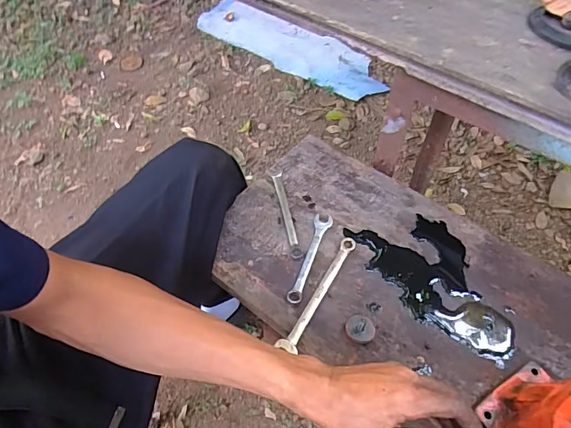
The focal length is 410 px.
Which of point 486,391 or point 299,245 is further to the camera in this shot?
point 299,245

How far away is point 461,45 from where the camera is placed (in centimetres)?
50.0

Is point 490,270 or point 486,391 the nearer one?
point 486,391

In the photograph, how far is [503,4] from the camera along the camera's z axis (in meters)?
0.56

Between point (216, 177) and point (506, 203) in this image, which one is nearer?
point (216, 177)

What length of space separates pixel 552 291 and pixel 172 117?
1.14 m

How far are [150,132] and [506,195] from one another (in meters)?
1.10

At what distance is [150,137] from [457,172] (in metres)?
0.96

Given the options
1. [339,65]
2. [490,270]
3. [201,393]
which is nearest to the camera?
[490,270]

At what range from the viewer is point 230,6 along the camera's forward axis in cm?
155.9

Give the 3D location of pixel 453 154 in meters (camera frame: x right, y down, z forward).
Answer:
(0.540, -0.192, 1.316)

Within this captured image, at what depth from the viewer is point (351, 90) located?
1466 mm

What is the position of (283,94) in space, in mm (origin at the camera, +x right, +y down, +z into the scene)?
(-8, -425, 1454)

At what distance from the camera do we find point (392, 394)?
33.6cm

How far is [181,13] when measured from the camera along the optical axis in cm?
157.9

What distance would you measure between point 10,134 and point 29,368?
3.570 ft

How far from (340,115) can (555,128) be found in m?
1.02

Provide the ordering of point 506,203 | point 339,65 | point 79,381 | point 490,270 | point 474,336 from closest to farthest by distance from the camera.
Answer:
point 79,381 → point 474,336 → point 490,270 → point 506,203 → point 339,65

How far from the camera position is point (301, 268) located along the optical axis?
53.0 cm

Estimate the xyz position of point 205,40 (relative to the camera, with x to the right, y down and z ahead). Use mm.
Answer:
(-302, -661, 1561)

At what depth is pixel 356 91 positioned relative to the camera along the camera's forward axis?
4.801ft

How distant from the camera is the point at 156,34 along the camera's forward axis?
59.73 inches

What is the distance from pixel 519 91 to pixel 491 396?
327mm
